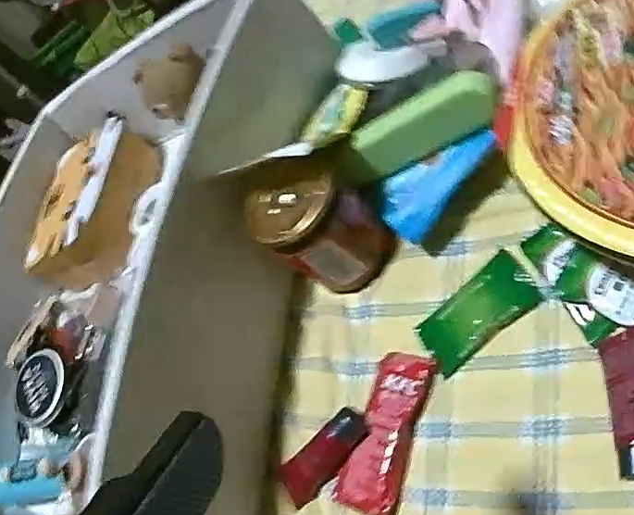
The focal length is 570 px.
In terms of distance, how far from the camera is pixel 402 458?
23.3 centimetres

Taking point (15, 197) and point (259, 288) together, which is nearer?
point (259, 288)

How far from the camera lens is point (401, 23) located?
296mm

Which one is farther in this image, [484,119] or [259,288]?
[259,288]

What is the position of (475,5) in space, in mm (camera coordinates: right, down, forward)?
(87, -148, 302)

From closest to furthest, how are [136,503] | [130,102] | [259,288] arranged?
[136,503], [259,288], [130,102]

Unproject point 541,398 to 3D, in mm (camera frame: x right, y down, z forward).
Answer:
(88, 57, 210)

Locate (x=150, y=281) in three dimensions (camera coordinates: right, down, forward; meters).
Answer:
(-0.073, 0.010, 0.241)

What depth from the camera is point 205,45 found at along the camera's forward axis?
40.6 centimetres

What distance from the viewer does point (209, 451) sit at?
10.8cm

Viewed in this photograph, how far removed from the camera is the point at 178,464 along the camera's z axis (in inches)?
3.79

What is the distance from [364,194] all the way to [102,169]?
0.837 ft

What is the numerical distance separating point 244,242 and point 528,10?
0.631 feet

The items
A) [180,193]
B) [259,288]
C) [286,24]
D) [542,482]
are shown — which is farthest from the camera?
[286,24]

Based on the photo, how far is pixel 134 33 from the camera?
4.811 feet

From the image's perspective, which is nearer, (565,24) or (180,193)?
(565,24)

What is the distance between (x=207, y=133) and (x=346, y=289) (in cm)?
10.6

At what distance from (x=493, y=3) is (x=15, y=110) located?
1706mm

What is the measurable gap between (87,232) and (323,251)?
24.6 centimetres

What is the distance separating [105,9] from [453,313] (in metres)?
1.547

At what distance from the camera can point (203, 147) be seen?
27.8cm

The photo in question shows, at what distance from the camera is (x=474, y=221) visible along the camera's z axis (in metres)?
0.268

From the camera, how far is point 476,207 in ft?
0.891
